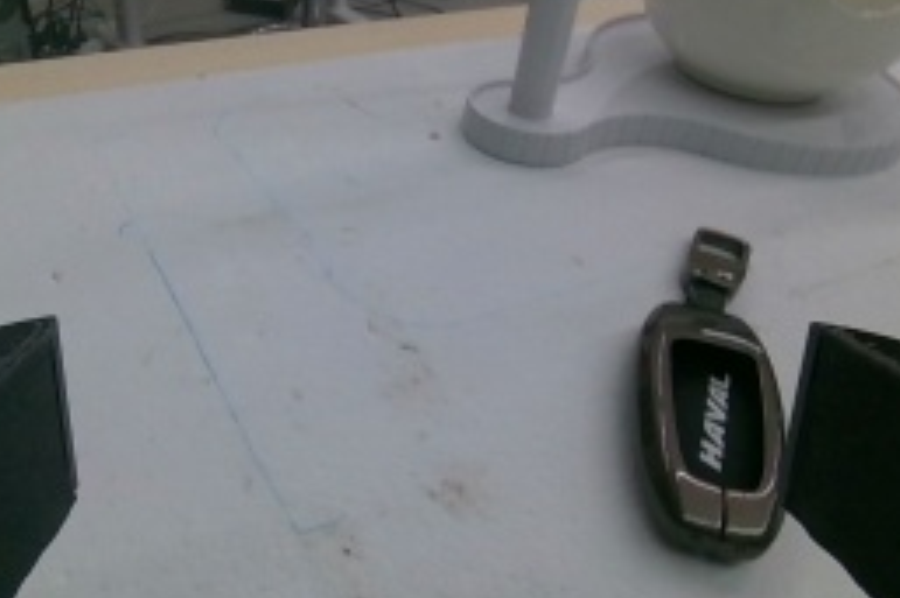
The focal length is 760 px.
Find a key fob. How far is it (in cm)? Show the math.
Location: (709, 386)
Edges: (642, 393), (779, 393)
Size in pixels = 779 - 642 = 137 px
True size ~ 4.0 cm
Distance from the camera = focal length * true size / size in pixels = 760 * 4.0 / 137 = 22.2 cm
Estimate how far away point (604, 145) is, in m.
0.359
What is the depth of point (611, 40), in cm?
42.6
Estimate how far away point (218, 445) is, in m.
0.208
